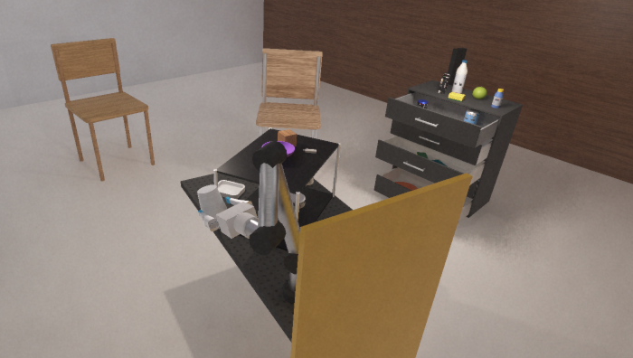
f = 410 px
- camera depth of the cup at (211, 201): 3.9 feet
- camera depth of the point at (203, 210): 3.9 feet
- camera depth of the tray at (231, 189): 5.5 feet
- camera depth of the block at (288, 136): 4.9 feet
